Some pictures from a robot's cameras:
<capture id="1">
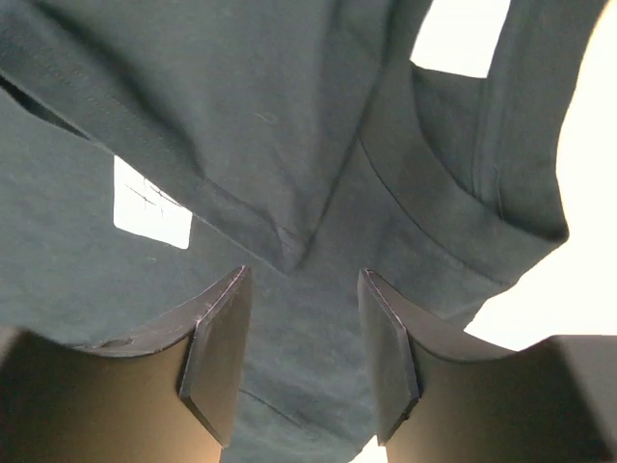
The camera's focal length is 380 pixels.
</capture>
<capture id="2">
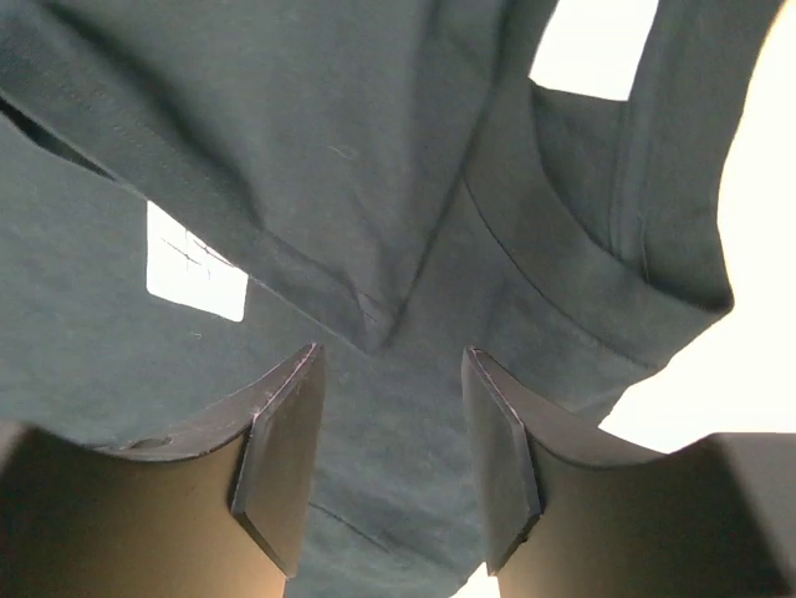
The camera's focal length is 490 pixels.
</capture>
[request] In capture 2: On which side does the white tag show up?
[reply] left
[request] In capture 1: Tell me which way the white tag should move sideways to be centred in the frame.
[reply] right
